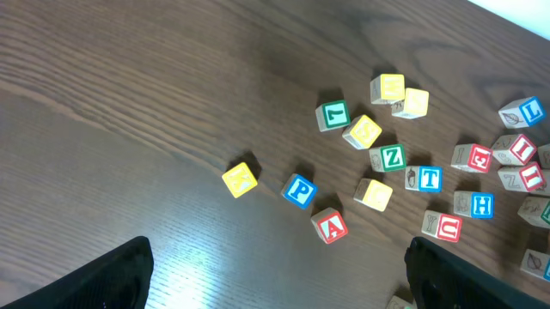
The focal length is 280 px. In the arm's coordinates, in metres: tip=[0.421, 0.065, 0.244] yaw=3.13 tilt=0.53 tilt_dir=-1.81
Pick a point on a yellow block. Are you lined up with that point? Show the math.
Yellow block: at (239, 179)
Spot straight below the gripper: (249, 194)
Gap right in the image ≈ -0.012 m
Gap up in the image ≈ 0.019 m
Image right, in the arm's axes = (cos(yaw), sin(yaw)) = (cos(3.13), sin(3.13)) = (-1.000, 0.012)
Image up, in the arm's axes = (-sin(yaw), cos(yaw)) = (-0.012, -1.000)
Move = gap right × image right + gap up × image up = -0.012 × (-1.000, 0.012) + 0.019 × (-0.012, -1.000) = (0.012, -0.019) m
Goal = tip + move = (0.421, 0.065) + (0.012, -0.019) = (0.433, 0.046) m
Distance to move = √(0.012² + (-0.019)²) = 0.022 m
Lined up (within 0.02 m)? 0.022 ≥ 0.02, so no
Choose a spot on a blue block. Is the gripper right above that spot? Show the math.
Blue block: at (301, 191)
Spot straight below the gripper: (249, 194)
Gap right in the image ≈ 0.058 m
Gap up in the image ≈ 0.006 m
Image right, in the arm's axes = (cos(yaw), sin(yaw)) = (cos(3.13), sin(3.13)) = (-1.000, 0.012)
Image up, in the arm's axes = (-sin(yaw), cos(yaw)) = (-0.012, -1.000)
Move = gap right × image right + gap up × image up = 0.058 × (-1.000, 0.012) + 0.006 × (-0.012, -1.000) = (-0.058, -0.005) m
Goal = tip + move = (0.421, 0.065) + (-0.058, -0.005) = (0.363, 0.060) m
Distance to move = √((-0.058)² + (-0.005)²) = 0.058 m
Lined up (within 0.02 m)? 0.058 ≥ 0.02, so no
